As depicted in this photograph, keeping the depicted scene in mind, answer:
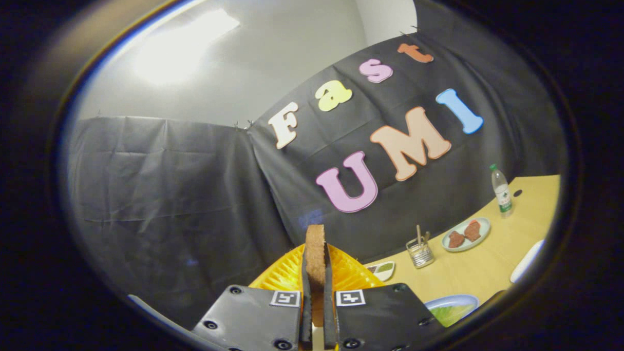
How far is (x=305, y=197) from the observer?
104.7 cm

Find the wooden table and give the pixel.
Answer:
(478, 265)

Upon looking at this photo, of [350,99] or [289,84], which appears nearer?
[350,99]

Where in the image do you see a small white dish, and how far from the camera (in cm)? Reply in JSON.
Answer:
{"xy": [382, 268], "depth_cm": 56.9}

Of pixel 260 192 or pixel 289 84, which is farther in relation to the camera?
pixel 289 84

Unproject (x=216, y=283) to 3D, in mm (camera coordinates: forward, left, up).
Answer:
(501, 431, -537)

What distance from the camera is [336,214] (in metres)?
0.95

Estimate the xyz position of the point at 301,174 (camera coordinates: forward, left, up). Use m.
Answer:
(1.078, 0.066, 0.010)

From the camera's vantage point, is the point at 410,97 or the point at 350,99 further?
the point at 350,99

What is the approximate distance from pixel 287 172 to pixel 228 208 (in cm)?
47.5

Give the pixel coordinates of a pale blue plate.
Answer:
(453, 300)

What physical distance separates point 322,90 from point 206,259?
133.6 centimetres

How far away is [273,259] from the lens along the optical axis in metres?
0.79

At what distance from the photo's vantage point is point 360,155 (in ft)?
2.95

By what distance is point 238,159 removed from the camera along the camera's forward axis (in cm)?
109.4

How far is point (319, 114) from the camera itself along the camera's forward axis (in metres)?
1.04

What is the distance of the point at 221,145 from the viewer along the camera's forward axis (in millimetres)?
1061

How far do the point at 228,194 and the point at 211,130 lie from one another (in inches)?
24.78

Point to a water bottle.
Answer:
(501, 189)

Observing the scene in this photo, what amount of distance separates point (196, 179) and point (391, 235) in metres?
1.12

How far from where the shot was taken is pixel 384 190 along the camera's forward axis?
2.705 feet
